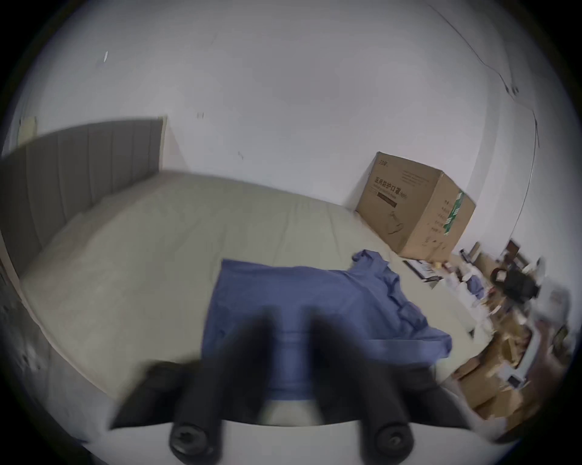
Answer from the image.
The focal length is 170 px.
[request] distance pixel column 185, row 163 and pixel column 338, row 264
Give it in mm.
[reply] Roughly 1151 mm
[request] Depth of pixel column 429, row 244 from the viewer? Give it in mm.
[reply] Roughly 768 mm
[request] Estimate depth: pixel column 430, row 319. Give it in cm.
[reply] Roughly 41.6 cm
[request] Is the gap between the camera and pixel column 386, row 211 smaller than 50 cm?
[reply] Nope
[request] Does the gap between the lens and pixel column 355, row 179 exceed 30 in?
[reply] Yep
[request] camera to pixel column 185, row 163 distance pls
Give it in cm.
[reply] Roughly 98.8 cm
